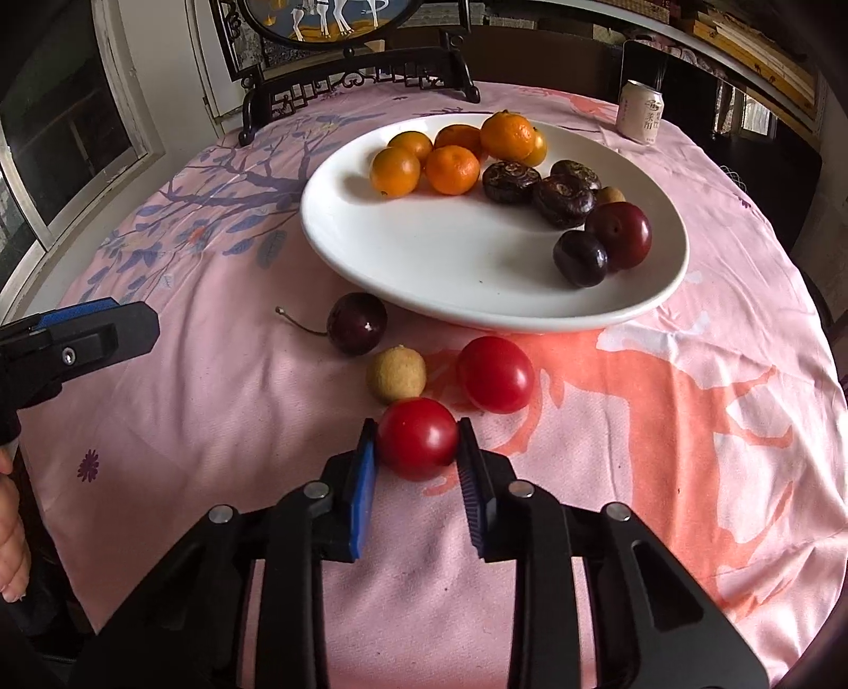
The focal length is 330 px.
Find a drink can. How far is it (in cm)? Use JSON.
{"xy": [646, 127], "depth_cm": 28.7}
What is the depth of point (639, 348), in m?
0.140
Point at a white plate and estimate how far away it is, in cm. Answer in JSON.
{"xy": [469, 259], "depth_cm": 17.5}
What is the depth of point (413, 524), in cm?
10.9
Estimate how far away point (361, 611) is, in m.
0.089
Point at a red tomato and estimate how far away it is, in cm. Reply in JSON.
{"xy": [496, 374], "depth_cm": 11.8}
